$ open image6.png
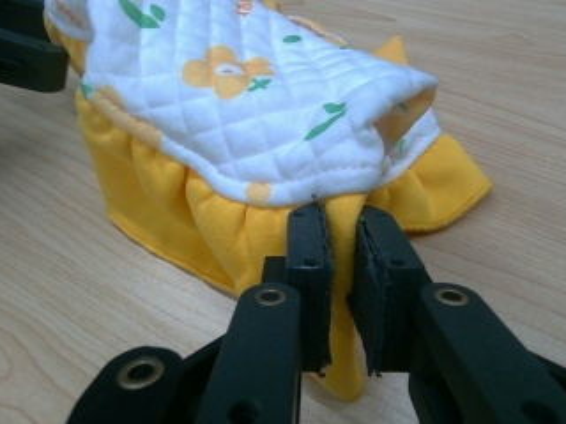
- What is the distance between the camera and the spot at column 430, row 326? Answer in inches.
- Roughly 2.5 in
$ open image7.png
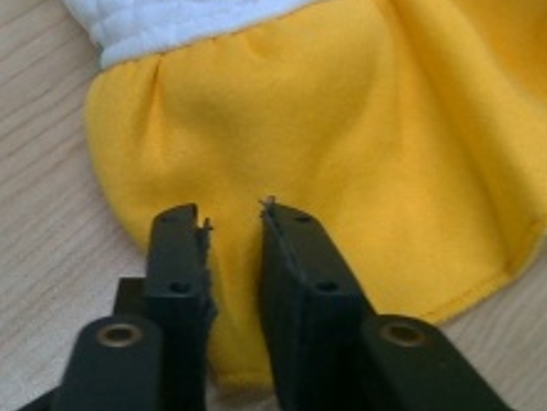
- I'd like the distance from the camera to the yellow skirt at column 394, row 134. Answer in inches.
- Roughly 4.3 in
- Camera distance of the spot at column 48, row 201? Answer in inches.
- Roughly 4.6 in
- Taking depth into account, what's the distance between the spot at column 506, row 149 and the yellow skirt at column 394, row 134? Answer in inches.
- Roughly 0.7 in
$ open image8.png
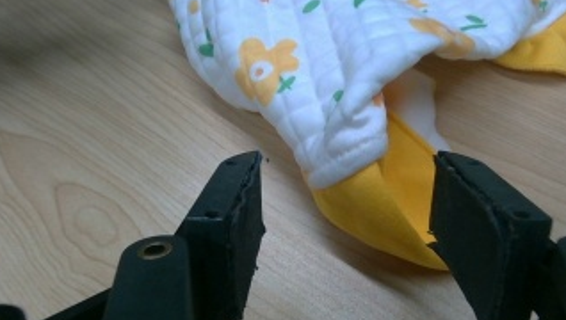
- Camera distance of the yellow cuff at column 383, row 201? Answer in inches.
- Roughly 4.0 in
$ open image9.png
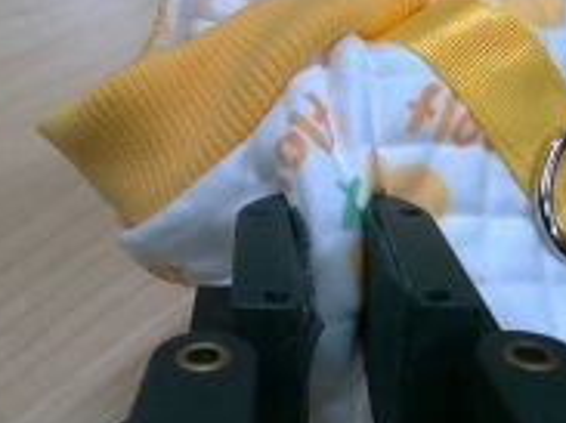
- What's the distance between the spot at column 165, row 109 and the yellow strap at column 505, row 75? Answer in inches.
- Roughly 2.1 in
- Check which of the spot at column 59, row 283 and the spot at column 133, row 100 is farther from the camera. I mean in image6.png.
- The spot at column 59, row 283
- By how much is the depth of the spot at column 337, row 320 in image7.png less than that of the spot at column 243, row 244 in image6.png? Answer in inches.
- 1.4 in
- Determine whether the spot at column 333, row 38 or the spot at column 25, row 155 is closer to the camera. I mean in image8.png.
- The spot at column 333, row 38
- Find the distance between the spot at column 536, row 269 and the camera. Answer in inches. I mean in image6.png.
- Roughly 5.5 in
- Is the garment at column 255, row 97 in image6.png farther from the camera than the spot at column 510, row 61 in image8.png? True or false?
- False
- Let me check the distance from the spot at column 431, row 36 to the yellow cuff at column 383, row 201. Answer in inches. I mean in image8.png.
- Roughly 2.4 in
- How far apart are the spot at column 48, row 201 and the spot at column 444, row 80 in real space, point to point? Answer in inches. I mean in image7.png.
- Roughly 3.4 in
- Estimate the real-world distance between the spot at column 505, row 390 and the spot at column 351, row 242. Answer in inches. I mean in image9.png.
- Roughly 1.4 in
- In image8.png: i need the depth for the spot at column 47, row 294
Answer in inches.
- Roughly 5.9 in
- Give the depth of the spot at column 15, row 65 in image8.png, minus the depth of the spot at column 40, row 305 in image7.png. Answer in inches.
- 5.2 in
